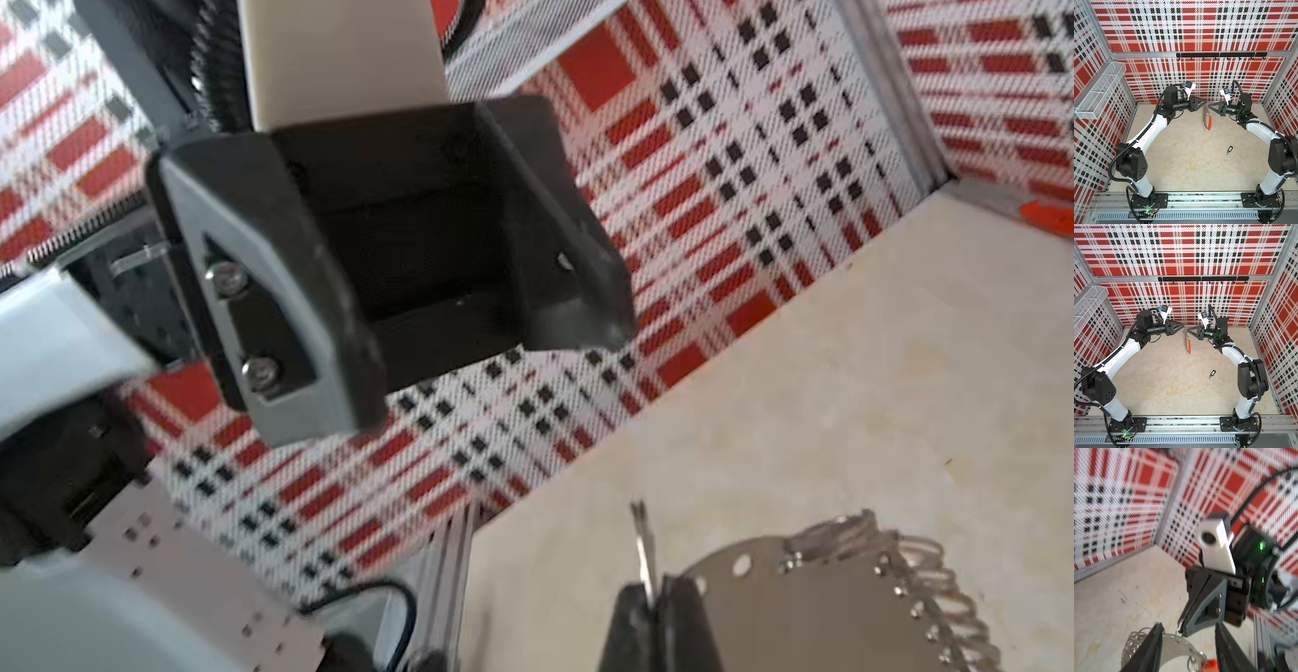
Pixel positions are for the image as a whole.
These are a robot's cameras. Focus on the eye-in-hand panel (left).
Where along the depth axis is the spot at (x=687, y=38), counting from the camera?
65.2 centimetres
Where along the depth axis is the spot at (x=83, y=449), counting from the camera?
41.9 centimetres
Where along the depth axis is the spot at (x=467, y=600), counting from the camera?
73.5 centimetres
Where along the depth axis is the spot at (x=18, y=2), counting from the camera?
66.7 centimetres
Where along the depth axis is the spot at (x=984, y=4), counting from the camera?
46.2 centimetres
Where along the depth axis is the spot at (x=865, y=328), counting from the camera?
57.0 centimetres
